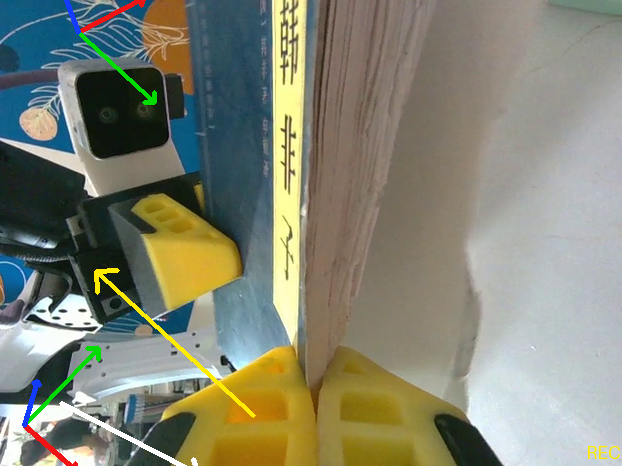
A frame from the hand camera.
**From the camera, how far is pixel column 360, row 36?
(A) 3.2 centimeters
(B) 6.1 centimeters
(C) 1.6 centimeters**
(B)

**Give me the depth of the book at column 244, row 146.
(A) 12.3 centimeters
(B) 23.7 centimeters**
(A)

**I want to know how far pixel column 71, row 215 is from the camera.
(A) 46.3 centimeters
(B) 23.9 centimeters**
(B)

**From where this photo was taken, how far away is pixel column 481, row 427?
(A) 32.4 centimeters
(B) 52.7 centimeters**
(A)

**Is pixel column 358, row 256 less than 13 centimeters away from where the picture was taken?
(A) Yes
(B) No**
(A)

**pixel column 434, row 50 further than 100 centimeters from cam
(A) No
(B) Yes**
(A)

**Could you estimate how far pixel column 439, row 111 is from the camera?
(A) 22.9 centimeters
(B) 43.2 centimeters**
(B)

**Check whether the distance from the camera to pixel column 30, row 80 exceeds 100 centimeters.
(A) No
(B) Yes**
(A)

